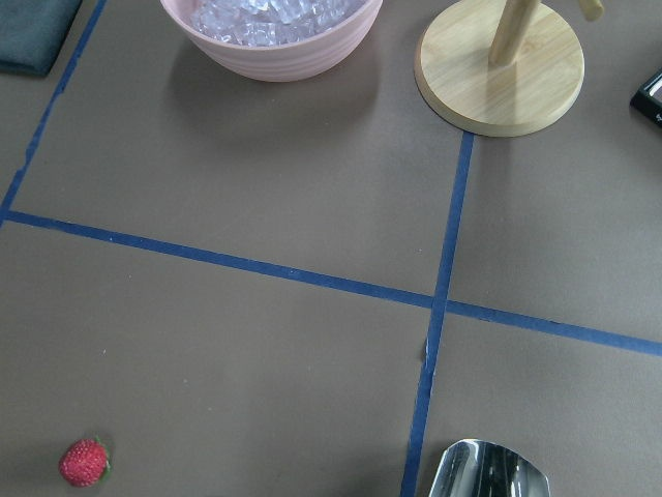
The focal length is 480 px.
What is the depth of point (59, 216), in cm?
43.3
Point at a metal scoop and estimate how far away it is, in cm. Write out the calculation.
Position in the image: (477, 468)
Edge pixels: (439, 468), (536, 468)
Apparent size = 536 − 439 = 97 px
True size ≈ 6.7 cm
Depth = focal length × true size / apparent size = 480 × 6.7 / 97 = 33.2 cm
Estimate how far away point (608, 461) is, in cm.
34.1
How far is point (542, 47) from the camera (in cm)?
44.1
